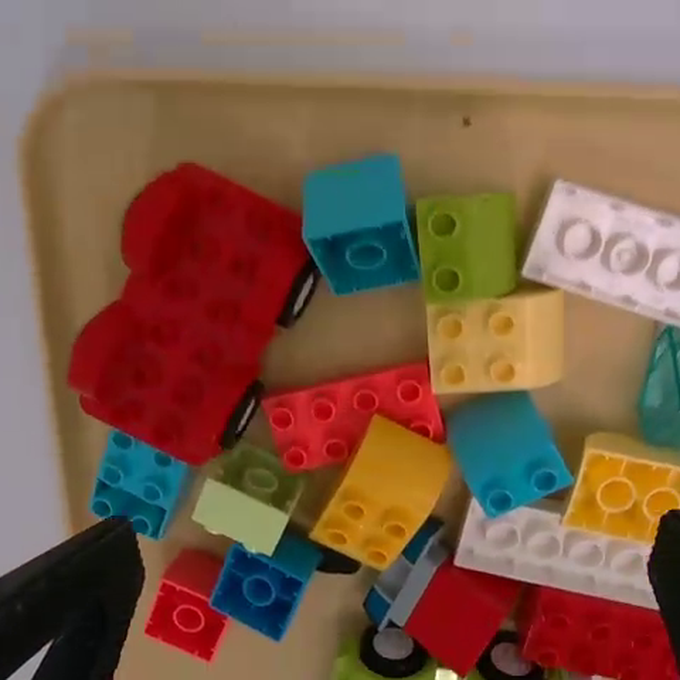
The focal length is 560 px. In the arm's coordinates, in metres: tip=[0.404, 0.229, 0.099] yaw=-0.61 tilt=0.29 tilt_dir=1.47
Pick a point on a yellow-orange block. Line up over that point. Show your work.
Yellow-orange block: at (384, 488)
Where the gripper would land: (437, 389)
Error right in the picture ≈ -0.017 m
Error up in the picture ≈ -0.034 m
Picture right, in the arm's axes = (cos(yaw), sin(yaw)) = (cos(-0.61), sin(-0.61)) = (0.820, -0.573)
Picture up, in the arm's axes = (-sin(yaw), cos(yaw)) = (0.573, 0.820)
Move = error right × picture right + error up × picture up = -0.017 × (0.820, -0.573) + (-0.034) × (0.573, 0.820) = (-0.033, -0.018) m
Target = tip + move = (0.404, 0.229) + (-0.033, -0.018) = (0.371, 0.211) m
Distance to move = √((-0.033)² + (-0.018)²) = 0.038 m
Lined up already (within 0.02 m)? 0.038 ≥ 0.02, so no
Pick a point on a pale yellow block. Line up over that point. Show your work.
Pale yellow block: at (496, 342)
Where the gripper would land: (437, 389)
Error right in the picture ≈ 0.020 m
Error up in the picture ≈ 0.017 m
Picture right, in the arm's axes = (cos(yaw), sin(yaw)) = (cos(-0.61), sin(-0.61)) = (0.820, -0.573)
Picture up, in the arm's axes = (-sin(yaw), cos(yaw)) = (0.573, 0.820)
Move = error right × picture right + error up × picture up = 0.020 × (0.820, -0.573) + 0.017 × (0.573, 0.820) = (0.026, 0.002) m
Target = tip + move = (0.404, 0.229) + (0.026, 0.002) = (0.430, 0.231) m
Distance to move = √(0.026² + 0.002²) = 0.026 m
Lined up already (within 0.02 m)? 0.026 ≥ 0.02, so no
